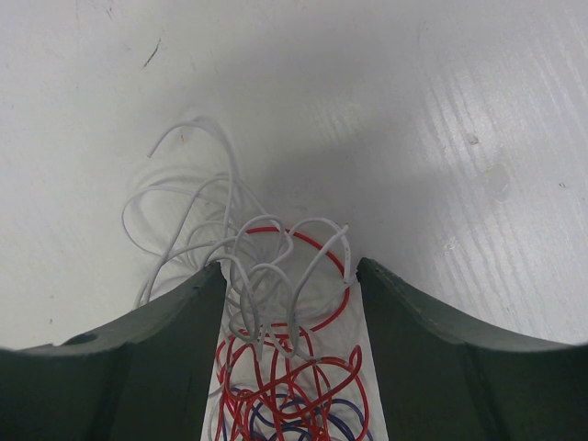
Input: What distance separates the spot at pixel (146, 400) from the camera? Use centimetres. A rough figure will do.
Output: ~7 cm
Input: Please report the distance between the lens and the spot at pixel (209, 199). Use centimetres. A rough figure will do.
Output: ~16 cm
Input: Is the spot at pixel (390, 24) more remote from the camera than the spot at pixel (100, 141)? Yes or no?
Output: no
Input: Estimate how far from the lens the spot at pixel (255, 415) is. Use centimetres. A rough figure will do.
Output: ~17 cm
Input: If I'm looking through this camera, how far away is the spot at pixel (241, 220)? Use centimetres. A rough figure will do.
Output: ~16 cm
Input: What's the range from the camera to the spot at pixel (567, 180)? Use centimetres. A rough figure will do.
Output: ~13 cm
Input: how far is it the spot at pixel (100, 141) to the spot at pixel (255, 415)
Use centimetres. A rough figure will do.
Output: ~15 cm
